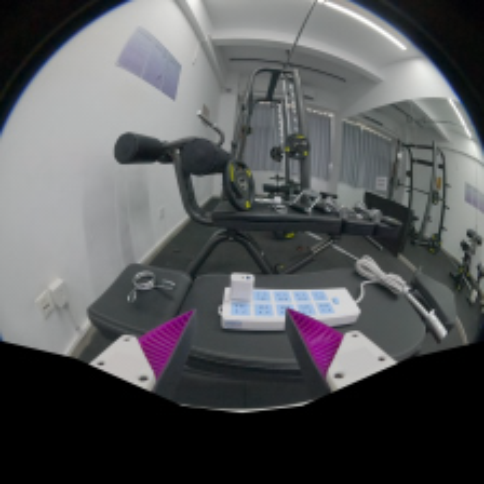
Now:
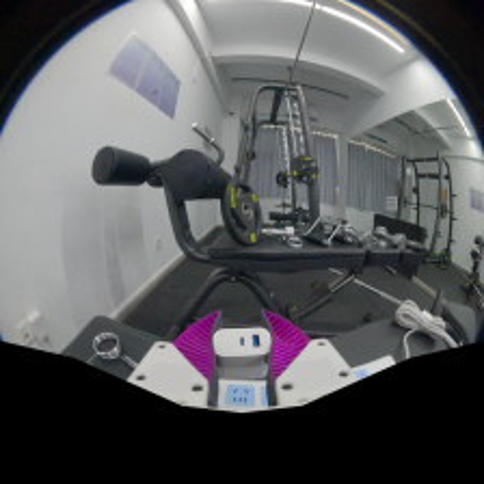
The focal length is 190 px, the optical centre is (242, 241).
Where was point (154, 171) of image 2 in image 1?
[165, 151]
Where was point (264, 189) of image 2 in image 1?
[259, 161]
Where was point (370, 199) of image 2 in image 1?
[363, 178]
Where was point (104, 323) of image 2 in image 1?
[138, 267]
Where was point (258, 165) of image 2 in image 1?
[253, 139]
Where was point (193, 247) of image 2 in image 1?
[198, 212]
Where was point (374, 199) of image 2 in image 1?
[368, 178]
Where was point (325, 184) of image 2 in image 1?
[319, 160]
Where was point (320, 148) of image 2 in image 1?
[316, 125]
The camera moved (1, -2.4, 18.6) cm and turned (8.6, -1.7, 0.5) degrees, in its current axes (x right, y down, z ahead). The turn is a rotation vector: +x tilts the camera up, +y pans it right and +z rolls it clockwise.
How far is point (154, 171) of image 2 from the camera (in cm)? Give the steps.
Same point in image 1: (165, 151)
Lens distortion: too large to triangulate
Depth by eye ≈ 72.0 cm
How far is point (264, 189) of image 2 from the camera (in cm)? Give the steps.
Same point in image 1: (259, 161)
Lens distortion: too large to triangulate
Depth by eye ≈ 428.6 cm
